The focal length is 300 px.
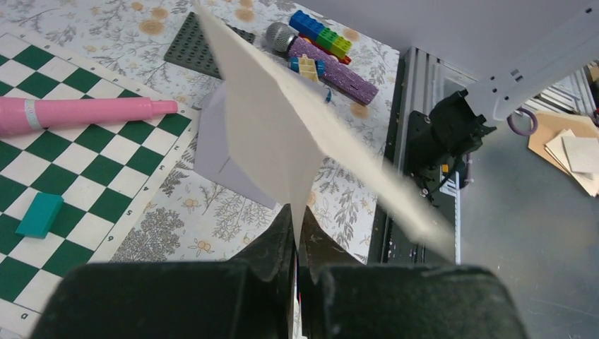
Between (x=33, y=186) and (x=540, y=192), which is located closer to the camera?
(x=33, y=186)

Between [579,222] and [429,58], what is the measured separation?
0.47 metres

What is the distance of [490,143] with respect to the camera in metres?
0.65

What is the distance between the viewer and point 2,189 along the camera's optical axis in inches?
14.05

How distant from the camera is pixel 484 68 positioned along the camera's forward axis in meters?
0.73

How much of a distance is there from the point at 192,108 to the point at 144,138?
0.09 m

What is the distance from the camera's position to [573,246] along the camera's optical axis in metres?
0.59

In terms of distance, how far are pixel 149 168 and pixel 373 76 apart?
18.49 inches

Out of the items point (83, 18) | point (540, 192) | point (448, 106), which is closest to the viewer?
point (448, 106)

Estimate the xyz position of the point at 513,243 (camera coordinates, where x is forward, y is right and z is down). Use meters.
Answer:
(0.546, 0.387, 0.128)

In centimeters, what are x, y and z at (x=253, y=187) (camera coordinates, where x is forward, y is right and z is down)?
(44.8, -6.9, 2.2)

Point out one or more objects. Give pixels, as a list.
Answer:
- sheet [275, 120]

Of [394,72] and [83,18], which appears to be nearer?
[83,18]

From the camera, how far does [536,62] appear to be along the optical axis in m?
0.37

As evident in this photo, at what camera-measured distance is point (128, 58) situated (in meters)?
0.49

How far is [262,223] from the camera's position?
1.415ft

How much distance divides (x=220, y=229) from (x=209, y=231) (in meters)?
0.01

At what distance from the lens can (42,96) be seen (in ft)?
1.38
